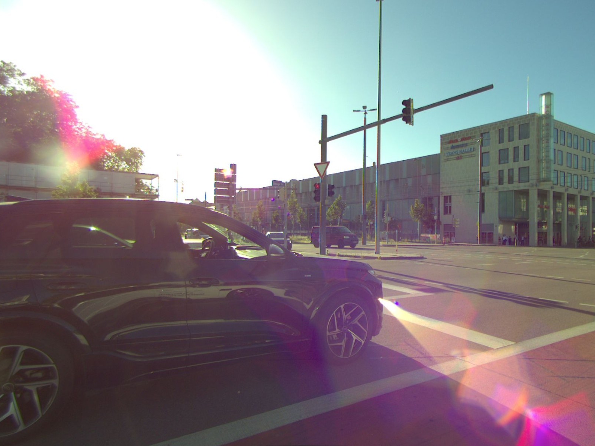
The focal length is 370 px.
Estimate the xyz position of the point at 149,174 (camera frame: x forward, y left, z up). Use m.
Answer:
(50.14, 20.03, 6.35)

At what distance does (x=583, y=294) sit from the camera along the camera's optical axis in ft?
26.8

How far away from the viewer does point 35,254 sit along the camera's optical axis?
2.65 metres

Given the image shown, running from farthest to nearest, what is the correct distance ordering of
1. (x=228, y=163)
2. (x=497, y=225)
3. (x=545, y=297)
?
(x=497, y=225) > (x=228, y=163) > (x=545, y=297)

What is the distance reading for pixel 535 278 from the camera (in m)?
10.7

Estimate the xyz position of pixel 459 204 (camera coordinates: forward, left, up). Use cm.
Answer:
(6969, -3104, 331)

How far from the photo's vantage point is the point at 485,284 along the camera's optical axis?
9325mm

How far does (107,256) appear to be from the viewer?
2.81m

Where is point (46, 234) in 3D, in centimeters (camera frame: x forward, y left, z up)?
(277, 187, -8)

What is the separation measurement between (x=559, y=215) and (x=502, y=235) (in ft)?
49.0

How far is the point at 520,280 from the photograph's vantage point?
10164 mm

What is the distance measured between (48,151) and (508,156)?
72.9m

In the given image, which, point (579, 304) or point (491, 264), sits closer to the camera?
point (579, 304)

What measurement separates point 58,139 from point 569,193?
89862 millimetres

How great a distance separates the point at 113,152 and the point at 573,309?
7460 centimetres

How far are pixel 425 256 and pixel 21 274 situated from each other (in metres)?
17.4

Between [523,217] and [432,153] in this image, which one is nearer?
[523,217]

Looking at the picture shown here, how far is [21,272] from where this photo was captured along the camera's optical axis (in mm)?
2526

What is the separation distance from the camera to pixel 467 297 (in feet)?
24.9

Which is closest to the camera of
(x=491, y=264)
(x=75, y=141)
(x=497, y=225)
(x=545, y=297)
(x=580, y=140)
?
(x=545, y=297)

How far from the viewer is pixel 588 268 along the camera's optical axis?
13.8 meters

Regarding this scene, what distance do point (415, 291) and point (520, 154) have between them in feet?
211

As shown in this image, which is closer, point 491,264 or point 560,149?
point 491,264
